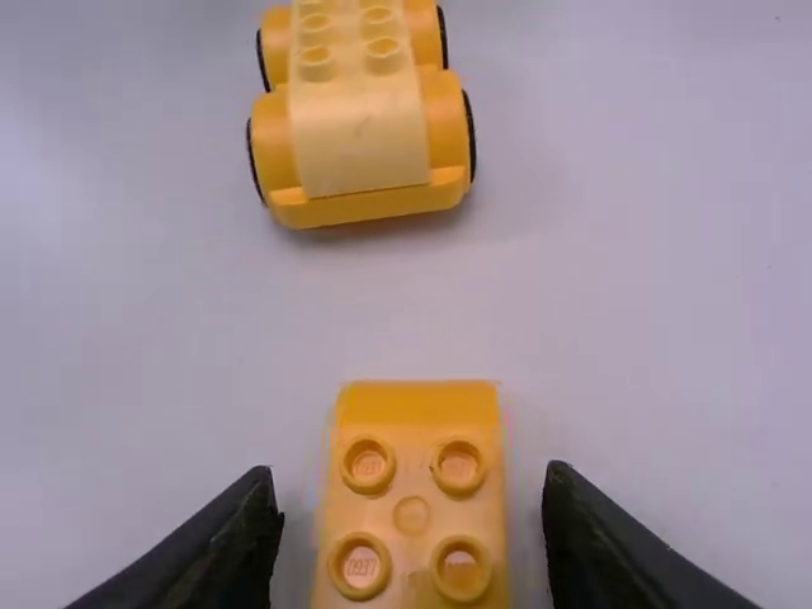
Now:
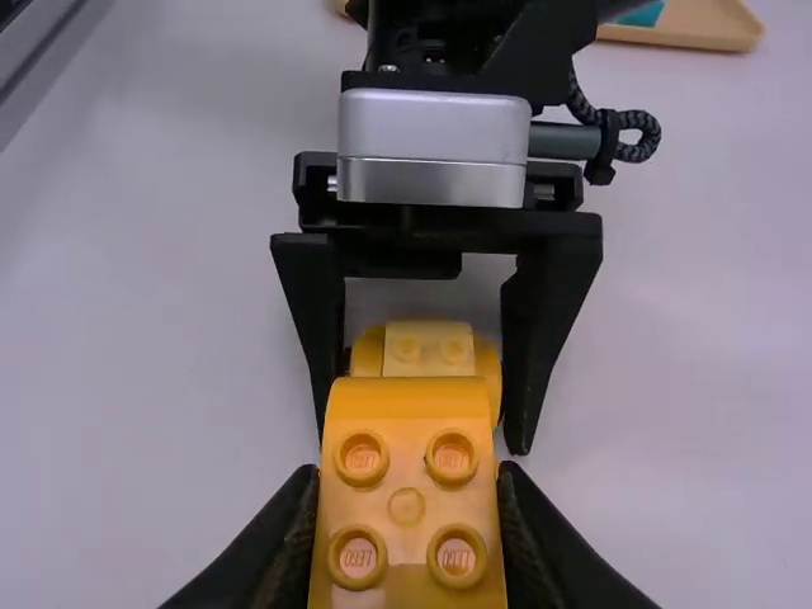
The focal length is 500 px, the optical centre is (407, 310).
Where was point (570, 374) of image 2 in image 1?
[544, 52]
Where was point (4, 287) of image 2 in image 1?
out of view
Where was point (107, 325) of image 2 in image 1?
[39, 88]
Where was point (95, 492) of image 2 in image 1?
[30, 208]
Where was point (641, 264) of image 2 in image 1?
out of view
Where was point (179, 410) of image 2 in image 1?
[115, 137]
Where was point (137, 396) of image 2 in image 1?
[72, 134]
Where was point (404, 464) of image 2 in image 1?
moved
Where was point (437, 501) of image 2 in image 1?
moved
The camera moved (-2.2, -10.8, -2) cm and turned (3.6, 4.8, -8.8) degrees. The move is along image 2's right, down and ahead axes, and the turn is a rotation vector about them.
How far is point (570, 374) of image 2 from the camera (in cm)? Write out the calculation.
In image 1: (544, 52)
Lens distortion: small
Corrected for the turn = (544, 52) rotated by (-3.6, -4.8, 8.8) degrees = (530, 115)
Shift in y = 115 - 374 = -259 px
Pixels from centre = 115 - 310 = -195 px
Depth = (focal length * move down - pixels from centre * move ahead) / shift = (500 * (-10.8) - (-195) * (-2)) / (-259) = (-5400 - 390) / (-259) = -5790 / (-259) = 22.4 cm
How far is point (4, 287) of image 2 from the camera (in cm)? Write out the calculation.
In image 1: out of view, so can't triangulate
Estimated depth ~ 22.1 cm
